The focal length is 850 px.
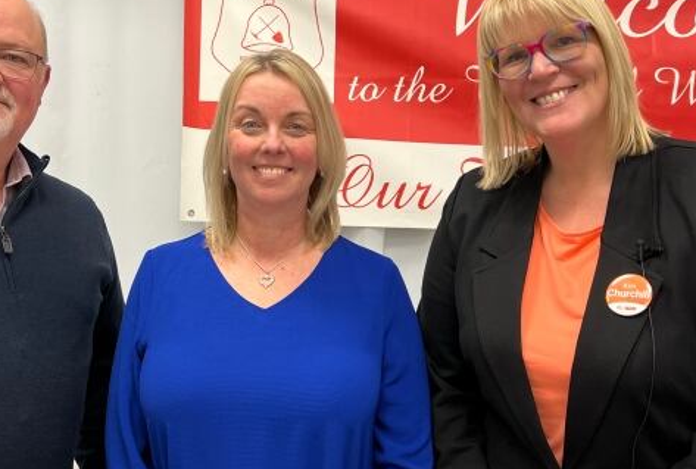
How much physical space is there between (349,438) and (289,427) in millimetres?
104

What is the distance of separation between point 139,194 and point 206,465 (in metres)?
1.54

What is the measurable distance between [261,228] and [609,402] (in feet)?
2.10

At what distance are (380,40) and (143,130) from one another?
795 millimetres

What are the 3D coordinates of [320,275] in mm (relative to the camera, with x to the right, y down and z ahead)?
(-49, 72, 1475)

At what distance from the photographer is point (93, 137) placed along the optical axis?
2692 millimetres

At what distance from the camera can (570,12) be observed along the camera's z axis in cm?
134

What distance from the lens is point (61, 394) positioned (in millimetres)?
1364

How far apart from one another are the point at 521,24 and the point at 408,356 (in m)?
0.56

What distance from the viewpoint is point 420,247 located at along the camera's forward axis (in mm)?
2694

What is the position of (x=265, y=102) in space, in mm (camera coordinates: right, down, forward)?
(-143, -228, 1471)

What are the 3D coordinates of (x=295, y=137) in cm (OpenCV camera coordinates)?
(-9, -17, 148)

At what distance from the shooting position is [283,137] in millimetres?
1467

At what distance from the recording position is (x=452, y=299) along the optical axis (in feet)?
4.86

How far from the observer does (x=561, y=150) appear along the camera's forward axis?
141cm

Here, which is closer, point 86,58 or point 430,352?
point 430,352

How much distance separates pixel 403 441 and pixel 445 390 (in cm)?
12

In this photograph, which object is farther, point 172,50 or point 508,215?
point 172,50

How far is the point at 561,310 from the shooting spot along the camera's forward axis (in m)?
1.33

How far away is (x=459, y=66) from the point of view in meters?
2.62
